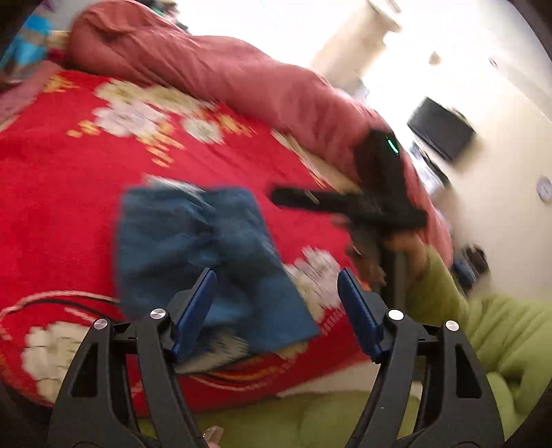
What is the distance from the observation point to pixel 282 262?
0.28 metres

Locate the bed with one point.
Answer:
[51, 207]

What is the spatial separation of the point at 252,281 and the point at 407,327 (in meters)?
0.18

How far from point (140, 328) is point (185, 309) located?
0.02m

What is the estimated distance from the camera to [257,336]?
0.17m

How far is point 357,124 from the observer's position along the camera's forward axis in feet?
2.40

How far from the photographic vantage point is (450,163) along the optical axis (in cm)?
157.9

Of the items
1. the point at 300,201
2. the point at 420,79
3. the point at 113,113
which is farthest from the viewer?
the point at 420,79

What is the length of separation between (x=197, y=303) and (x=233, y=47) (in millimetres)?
883

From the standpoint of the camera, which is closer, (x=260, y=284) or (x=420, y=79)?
(x=260, y=284)

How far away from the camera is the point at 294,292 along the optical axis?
0.803 feet

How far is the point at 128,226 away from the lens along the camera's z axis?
15.9 cm

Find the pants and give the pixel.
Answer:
(192,248)

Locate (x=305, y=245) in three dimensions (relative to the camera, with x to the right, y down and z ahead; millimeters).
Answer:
(49, 41, 346)

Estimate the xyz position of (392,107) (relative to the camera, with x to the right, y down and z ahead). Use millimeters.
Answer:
(1608, -1557, 2305)

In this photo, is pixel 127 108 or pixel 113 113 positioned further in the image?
pixel 127 108

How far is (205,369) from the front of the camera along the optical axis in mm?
127

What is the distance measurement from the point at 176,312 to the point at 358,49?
3692mm

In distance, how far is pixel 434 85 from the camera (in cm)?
173.9
